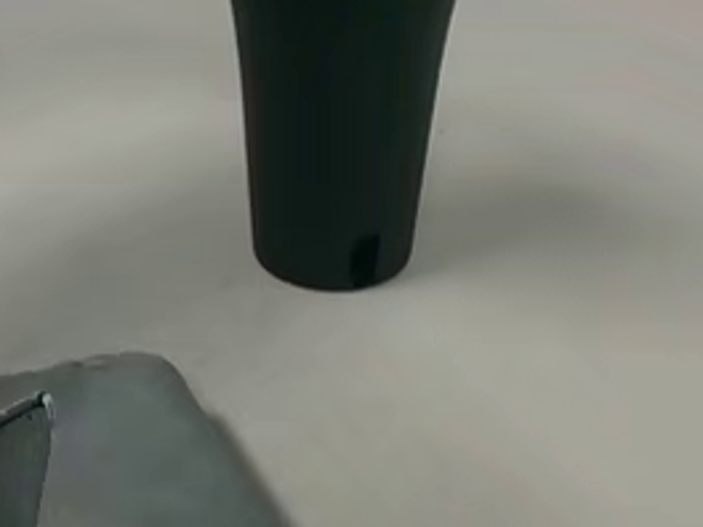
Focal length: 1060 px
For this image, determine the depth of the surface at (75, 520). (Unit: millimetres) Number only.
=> 215
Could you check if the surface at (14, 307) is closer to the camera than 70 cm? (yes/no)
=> yes
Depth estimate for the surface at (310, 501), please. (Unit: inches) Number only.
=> 10
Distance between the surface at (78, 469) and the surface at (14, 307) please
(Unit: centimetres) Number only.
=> 12
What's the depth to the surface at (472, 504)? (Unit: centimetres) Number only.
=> 27
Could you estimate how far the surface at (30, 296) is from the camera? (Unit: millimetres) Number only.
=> 337
